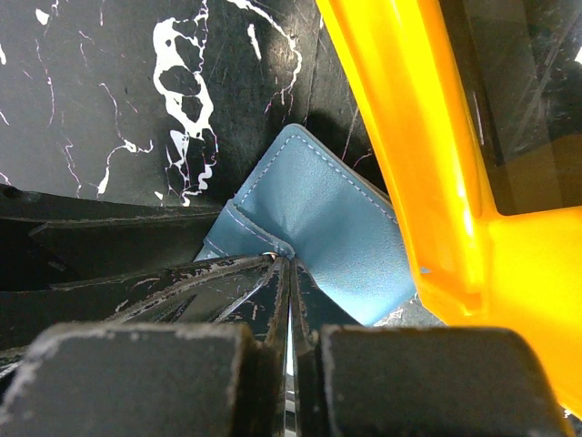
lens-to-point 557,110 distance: 10 cm
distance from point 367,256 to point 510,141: 6 cm
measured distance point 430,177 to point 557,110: 5 cm
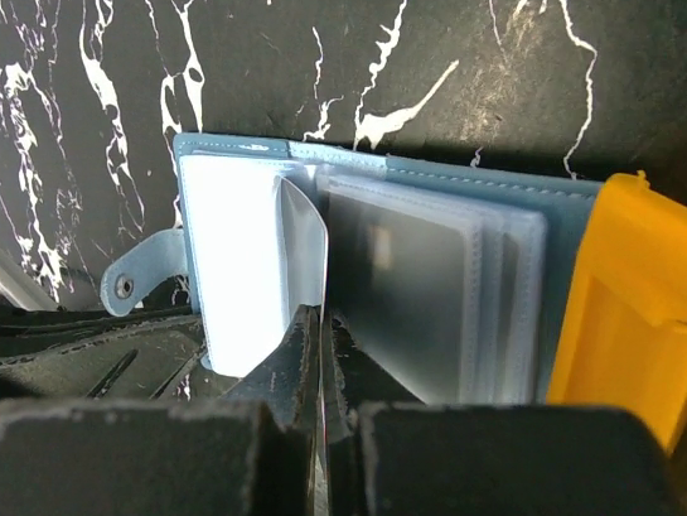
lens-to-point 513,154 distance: 12 cm
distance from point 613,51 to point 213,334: 17 cm
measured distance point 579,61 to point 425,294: 7 cm
